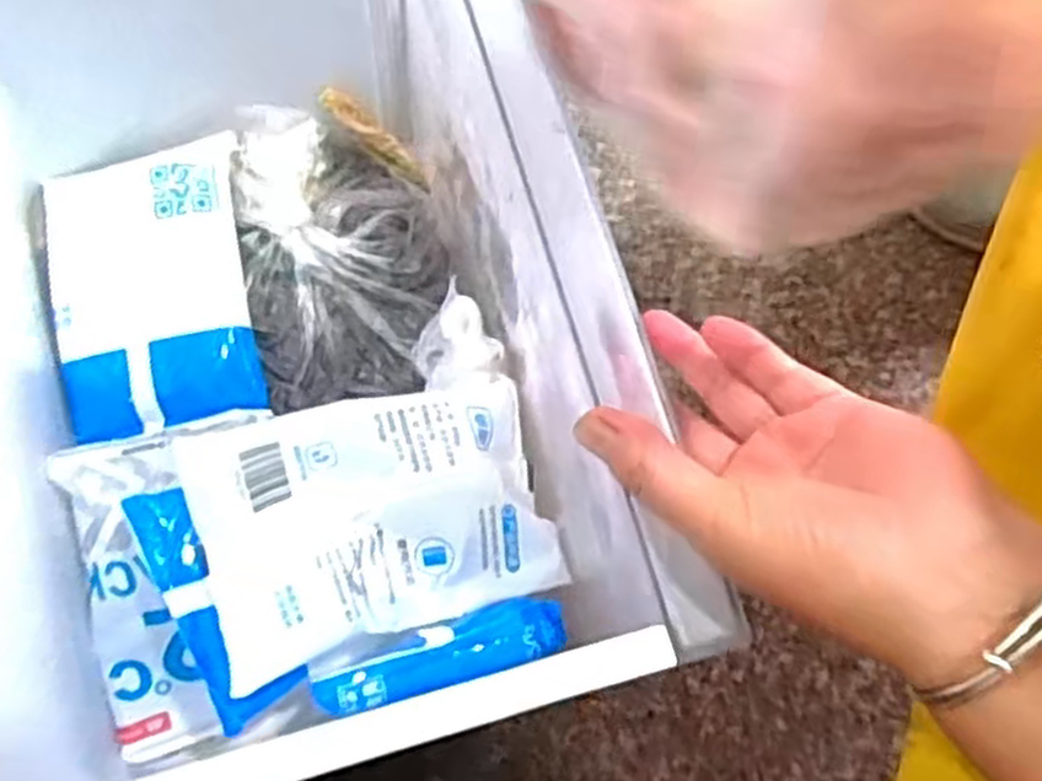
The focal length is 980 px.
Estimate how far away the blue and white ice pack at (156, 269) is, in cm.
47.5
